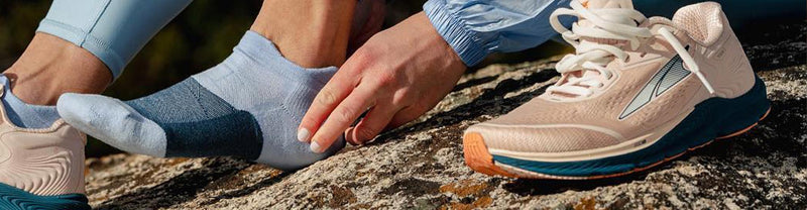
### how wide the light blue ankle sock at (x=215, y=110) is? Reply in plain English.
The light blue ankle sock at (x=215, y=110) measures 8 centimeters across.

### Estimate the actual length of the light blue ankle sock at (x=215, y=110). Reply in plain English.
The overall length of the light blue ankle sock at (x=215, y=110) works out to 22 centimeters.

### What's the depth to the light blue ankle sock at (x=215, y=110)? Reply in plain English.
Along the camera's viewing axis, the light blue ankle sock at (x=215, y=110) is 125 centimeters out.

